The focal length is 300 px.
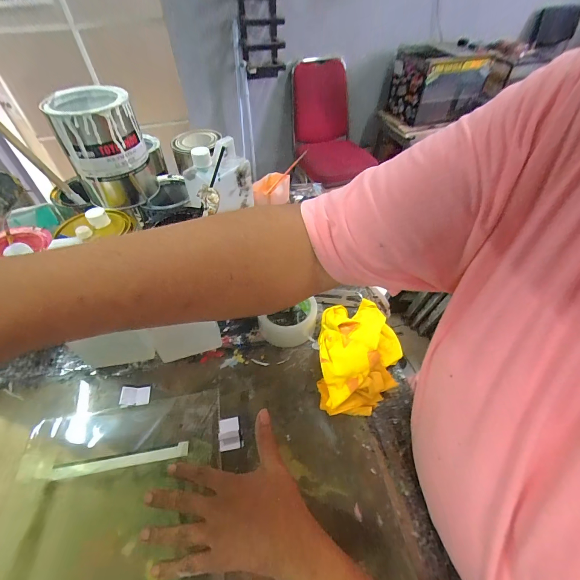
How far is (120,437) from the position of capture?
1.309 feet

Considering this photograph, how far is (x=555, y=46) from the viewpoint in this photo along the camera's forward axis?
6.211ft

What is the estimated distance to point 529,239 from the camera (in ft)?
0.664

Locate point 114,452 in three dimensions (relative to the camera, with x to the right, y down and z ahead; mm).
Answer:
(-227, 209, 390)

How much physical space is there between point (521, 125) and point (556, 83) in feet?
0.084

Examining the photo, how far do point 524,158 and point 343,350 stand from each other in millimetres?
322

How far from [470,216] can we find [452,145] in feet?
0.172

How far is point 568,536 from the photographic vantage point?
0.580 ft

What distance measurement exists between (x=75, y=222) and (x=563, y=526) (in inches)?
24.20

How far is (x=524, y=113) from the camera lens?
18.8 centimetres

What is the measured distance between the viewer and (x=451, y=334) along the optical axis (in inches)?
10.49

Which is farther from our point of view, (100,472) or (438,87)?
(438,87)

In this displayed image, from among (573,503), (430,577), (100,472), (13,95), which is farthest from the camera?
(13,95)

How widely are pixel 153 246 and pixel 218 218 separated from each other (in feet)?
0.176

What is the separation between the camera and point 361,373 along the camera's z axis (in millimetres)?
420

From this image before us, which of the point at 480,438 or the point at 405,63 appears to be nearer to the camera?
the point at 480,438

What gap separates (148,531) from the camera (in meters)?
0.328

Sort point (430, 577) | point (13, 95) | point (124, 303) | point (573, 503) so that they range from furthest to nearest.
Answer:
point (13, 95) → point (430, 577) → point (573, 503) → point (124, 303)

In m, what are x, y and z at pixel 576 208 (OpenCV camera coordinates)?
(0.171, -0.049, 0.180)

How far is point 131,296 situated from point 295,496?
29.5 centimetres

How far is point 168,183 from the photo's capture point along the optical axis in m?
0.552

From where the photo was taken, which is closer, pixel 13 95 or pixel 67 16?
pixel 67 16

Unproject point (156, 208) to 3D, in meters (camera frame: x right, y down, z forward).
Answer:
(-0.214, -0.131, 0.486)
